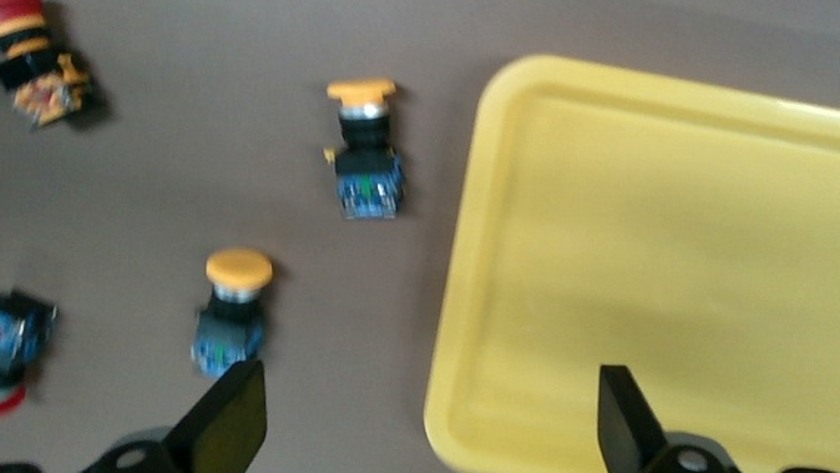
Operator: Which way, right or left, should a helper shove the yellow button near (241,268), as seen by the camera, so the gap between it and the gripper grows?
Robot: left
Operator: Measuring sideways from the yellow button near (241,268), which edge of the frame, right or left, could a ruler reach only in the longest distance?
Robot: right
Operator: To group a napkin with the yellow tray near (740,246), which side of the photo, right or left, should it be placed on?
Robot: right
